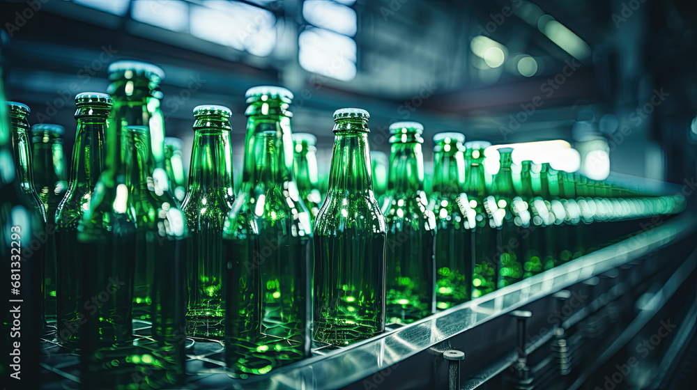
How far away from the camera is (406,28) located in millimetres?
3338

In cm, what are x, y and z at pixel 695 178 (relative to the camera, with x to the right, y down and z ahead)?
(383, -18, 461)

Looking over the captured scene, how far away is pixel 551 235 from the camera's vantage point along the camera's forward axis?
1.32 m

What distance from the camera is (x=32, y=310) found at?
0.39 m

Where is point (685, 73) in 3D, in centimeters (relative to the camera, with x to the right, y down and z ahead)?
(291, -105, 361)

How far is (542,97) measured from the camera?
2.41m

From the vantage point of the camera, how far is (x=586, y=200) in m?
1.93

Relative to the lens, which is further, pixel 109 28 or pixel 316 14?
pixel 316 14

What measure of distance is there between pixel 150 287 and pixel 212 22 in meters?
2.22

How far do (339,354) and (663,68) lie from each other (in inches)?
168

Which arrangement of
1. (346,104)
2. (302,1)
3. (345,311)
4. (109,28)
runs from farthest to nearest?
(302,1) > (346,104) > (109,28) > (345,311)

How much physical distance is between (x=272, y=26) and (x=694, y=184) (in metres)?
4.70

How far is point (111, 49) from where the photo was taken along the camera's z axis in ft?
5.13

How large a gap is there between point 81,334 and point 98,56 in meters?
1.42

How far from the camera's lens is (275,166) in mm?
515

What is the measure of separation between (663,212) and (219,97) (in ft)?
12.5

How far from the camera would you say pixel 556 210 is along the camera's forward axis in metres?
1.47

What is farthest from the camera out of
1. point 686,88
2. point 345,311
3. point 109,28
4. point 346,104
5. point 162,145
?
point 686,88

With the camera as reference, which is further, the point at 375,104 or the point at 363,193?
the point at 375,104

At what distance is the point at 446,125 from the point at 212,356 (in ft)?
7.75

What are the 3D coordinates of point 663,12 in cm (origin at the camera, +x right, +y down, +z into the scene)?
(222, -129, 295)

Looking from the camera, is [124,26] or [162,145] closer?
[162,145]

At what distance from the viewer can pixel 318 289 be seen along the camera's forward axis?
562 mm
